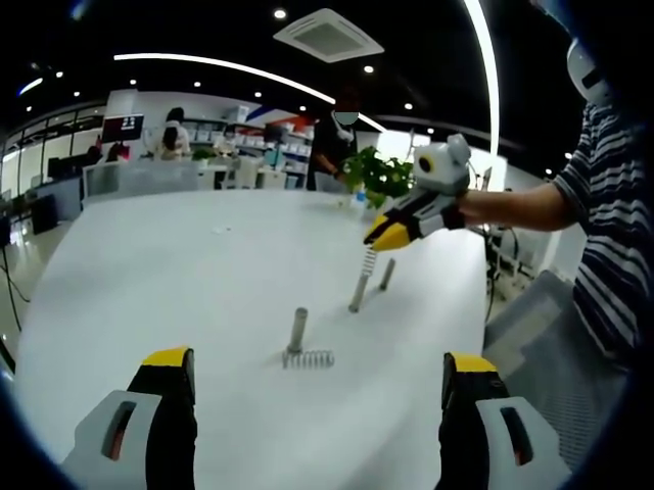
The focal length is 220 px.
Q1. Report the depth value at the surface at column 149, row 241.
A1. 36.6 cm

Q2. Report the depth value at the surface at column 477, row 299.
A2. 40.8 cm

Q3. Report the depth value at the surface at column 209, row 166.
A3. 239.0 cm

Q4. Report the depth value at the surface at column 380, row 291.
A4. 37.8 cm

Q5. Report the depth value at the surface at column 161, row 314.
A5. 20.8 cm

